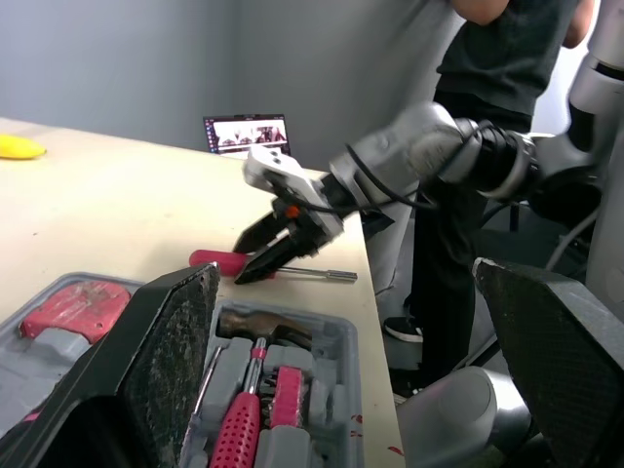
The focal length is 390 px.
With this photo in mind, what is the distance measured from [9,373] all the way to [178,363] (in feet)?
0.710

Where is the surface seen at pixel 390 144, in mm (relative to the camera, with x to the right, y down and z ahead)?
(66, -80, 341)

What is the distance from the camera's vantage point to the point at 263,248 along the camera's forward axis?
37.4 centimetres

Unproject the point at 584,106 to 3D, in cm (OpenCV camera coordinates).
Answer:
(21.5, -10.3, 30.7)

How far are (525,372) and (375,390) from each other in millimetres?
201

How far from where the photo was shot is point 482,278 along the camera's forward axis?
104mm

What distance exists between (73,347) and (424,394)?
1.117 ft

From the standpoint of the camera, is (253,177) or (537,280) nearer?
(537,280)

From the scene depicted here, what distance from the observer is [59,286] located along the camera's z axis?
29.0cm

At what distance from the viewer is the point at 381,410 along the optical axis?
253 millimetres

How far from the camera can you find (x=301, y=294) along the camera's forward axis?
1.172ft

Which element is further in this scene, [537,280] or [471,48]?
[471,48]

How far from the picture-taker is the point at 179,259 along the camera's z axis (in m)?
0.374

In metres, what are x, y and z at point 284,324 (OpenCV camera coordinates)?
(-0.024, 0.067, 0.293)

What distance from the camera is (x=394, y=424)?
24.7 centimetres

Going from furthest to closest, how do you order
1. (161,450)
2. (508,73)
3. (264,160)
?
(508,73) → (264,160) → (161,450)

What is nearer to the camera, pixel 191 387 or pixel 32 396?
pixel 191 387

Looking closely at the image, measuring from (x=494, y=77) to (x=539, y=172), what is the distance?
0.687 m

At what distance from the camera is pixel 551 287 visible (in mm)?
74

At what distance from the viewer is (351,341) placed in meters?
0.284

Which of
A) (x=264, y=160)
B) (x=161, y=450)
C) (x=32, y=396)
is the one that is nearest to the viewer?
(x=161, y=450)

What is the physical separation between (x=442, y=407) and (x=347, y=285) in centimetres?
15.4

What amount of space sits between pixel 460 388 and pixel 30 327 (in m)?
0.369
